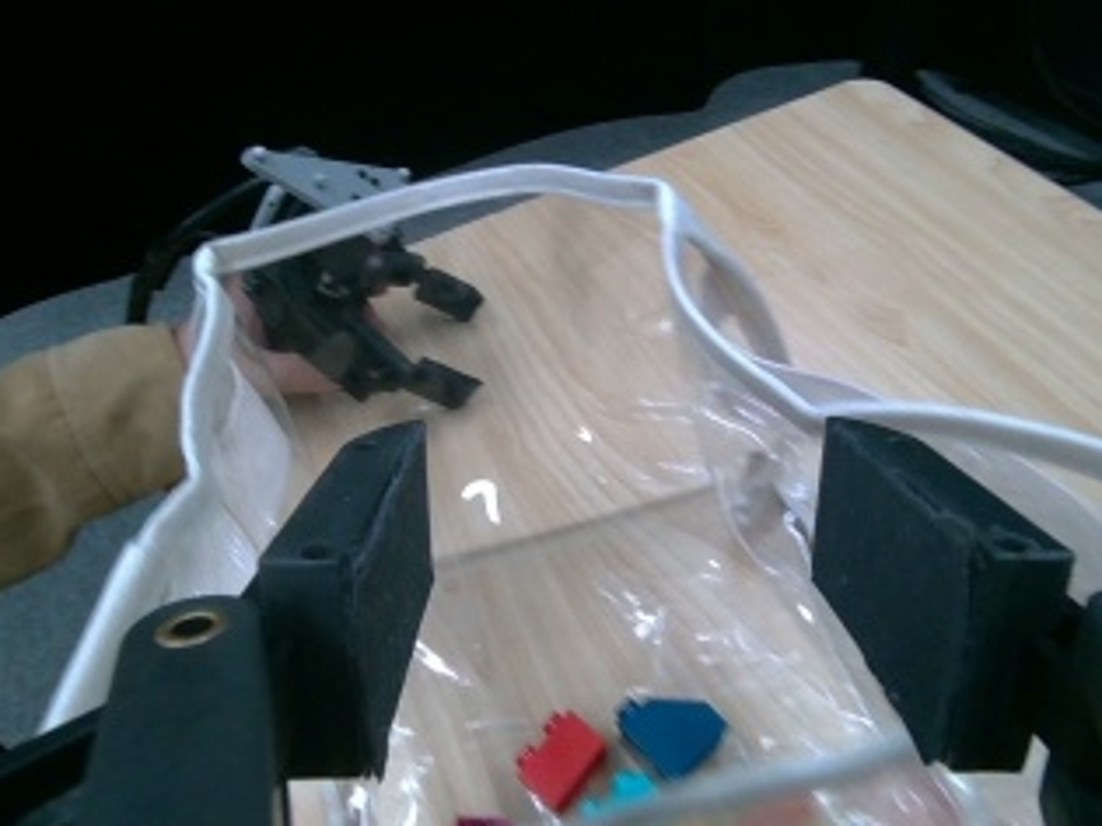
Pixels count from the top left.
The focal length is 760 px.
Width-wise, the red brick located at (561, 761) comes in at 1.3 inches.
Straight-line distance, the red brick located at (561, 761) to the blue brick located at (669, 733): 1.7 inches.
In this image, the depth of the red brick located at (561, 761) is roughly 11.5 inches.
